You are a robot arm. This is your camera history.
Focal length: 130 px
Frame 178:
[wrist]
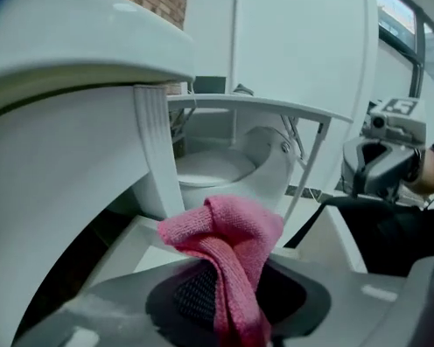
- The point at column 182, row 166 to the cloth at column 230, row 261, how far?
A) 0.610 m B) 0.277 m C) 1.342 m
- A
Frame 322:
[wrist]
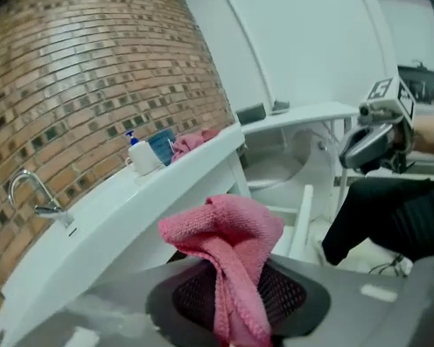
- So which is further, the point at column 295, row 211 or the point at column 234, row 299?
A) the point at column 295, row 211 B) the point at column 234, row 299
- A
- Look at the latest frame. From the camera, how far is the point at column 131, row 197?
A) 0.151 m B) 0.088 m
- A
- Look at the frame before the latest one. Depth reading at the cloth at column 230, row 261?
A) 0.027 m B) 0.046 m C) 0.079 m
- C
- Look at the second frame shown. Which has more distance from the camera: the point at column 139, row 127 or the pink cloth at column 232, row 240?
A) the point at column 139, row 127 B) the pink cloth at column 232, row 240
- A
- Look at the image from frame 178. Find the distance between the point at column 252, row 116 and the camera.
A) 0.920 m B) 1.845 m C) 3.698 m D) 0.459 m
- A
